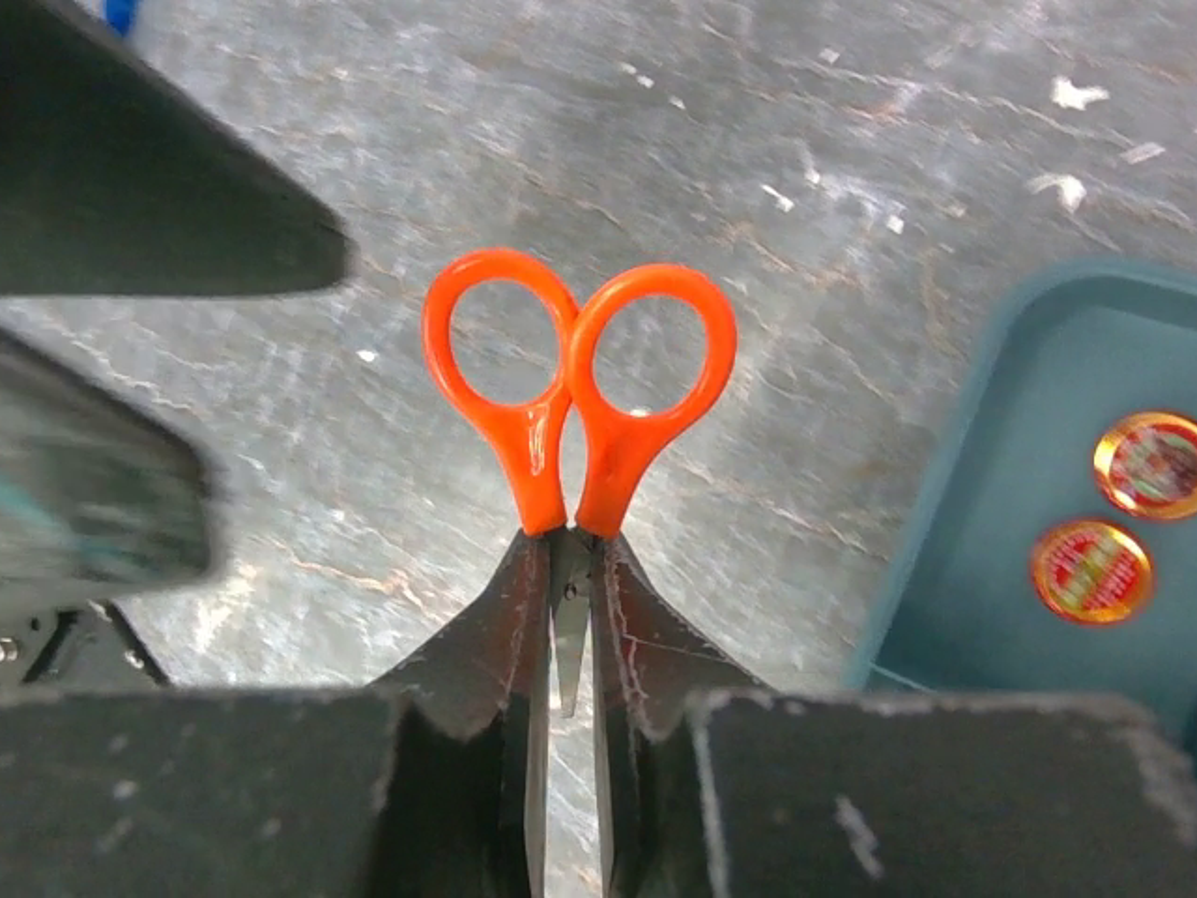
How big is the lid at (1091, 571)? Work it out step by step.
Physical span ~ 2.5 cm
Endpoints: (1091, 521), (1091, 623)
Span in the image = 623 - 521 = 102 px
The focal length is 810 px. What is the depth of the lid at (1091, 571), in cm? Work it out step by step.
Depth = focal length * physical span / span in the image = 810 * 2.5 / 102 = 19.9 cm
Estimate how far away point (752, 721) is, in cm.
3.3
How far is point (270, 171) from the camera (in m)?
0.140
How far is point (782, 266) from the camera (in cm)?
23.3
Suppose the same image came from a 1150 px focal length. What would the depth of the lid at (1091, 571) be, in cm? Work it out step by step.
Depth = focal length * physical span / span in the image = 1150 * 2.5 / 102 = 28.2 cm
